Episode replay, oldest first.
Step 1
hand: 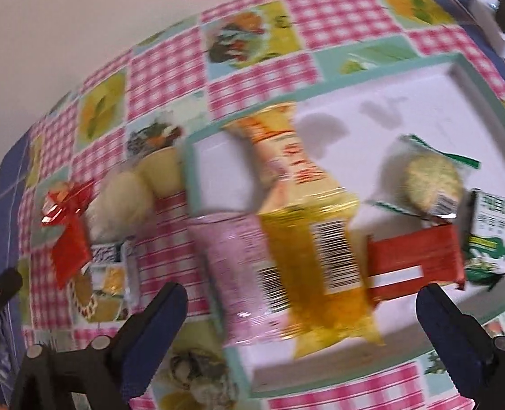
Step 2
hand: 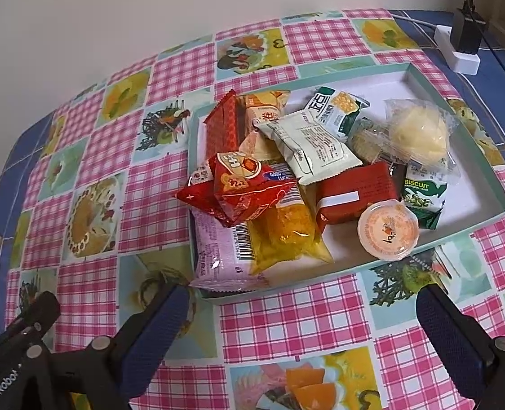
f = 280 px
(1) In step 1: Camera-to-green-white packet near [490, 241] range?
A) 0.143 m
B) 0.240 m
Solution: A) 0.143 m
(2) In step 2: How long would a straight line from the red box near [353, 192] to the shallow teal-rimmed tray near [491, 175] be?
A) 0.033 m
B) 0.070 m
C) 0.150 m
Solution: C) 0.150 m
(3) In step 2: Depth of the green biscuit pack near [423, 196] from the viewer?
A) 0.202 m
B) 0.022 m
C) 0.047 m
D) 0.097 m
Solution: A) 0.202 m
